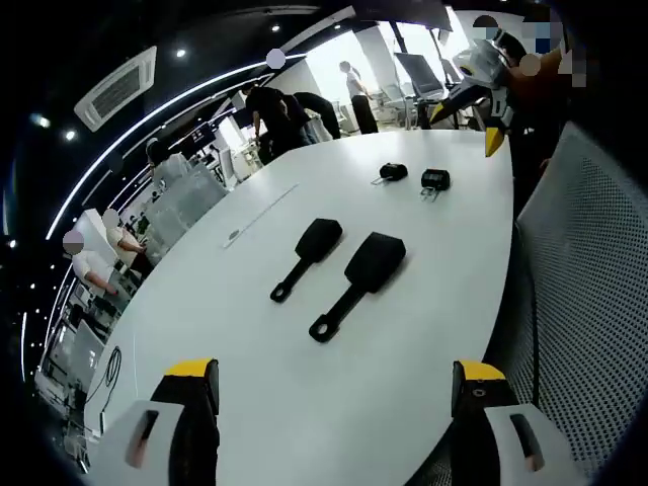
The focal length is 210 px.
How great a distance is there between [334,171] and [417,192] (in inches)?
11.10

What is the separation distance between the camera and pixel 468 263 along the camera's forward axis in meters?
0.221

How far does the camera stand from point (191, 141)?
3824 mm

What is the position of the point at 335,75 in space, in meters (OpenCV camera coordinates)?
(0.022, -3.402, 2.924)

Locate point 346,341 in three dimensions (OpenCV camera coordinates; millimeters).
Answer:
(13, 91, 221)

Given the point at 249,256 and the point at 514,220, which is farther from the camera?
the point at 249,256

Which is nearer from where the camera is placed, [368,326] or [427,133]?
[368,326]

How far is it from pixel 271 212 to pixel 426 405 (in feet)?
1.707

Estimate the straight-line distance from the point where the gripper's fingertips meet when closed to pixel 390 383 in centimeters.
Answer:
9.5

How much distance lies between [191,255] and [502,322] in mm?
784

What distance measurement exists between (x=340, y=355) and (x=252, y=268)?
0.254 meters

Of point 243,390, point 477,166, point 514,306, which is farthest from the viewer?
point 477,166

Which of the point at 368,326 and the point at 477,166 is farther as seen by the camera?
the point at 477,166

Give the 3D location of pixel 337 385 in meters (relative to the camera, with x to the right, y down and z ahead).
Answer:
(0.003, 0.128, 0.189)

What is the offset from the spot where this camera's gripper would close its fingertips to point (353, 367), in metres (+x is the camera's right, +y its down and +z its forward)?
(0.016, 0.052, 0.082)

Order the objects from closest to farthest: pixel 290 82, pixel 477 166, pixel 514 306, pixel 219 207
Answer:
pixel 514 306
pixel 477 166
pixel 219 207
pixel 290 82

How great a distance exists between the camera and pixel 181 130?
11.798 ft

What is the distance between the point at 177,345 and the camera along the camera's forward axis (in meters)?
0.325

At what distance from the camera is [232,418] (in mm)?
192

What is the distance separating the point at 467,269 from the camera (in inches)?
8.52

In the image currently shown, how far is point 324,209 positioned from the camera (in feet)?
1.415

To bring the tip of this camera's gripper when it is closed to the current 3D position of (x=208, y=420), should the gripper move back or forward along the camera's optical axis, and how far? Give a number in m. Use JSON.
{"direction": "back", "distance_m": 0.065}

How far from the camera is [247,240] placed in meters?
0.479

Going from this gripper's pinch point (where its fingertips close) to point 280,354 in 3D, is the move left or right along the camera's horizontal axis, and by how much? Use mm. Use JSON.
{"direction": "left", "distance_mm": 69}

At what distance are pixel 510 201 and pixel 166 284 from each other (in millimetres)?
916

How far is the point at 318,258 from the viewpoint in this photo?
0.326 metres

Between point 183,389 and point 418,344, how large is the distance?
195 millimetres
